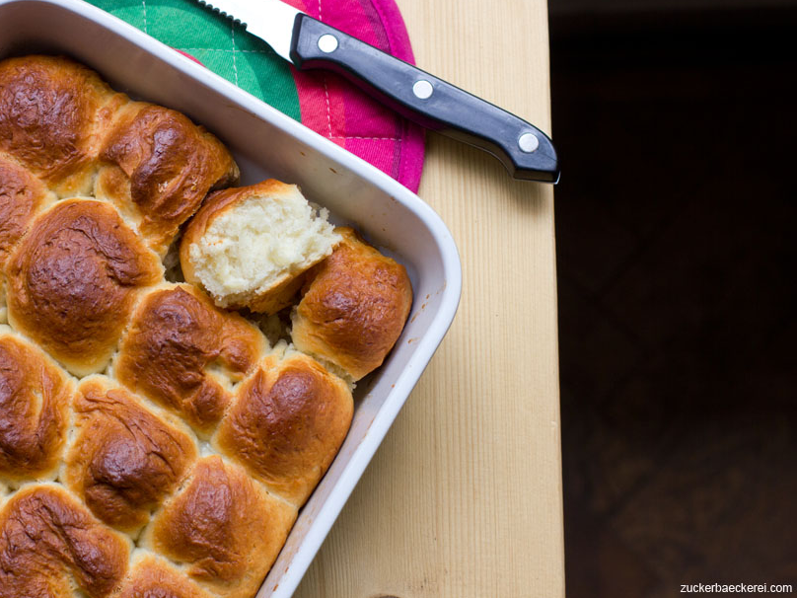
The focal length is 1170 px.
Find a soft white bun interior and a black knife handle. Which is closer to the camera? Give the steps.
Soft white bun interior: pixel (259, 245), depth ≈ 43.0 cm
Black knife handle: pixel (426, 100), depth ≈ 47.9 cm
Depths: 43.0 < 47.9
Closer to the camera: soft white bun interior
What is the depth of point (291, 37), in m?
0.48
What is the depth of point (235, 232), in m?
0.43
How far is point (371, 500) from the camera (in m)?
0.48
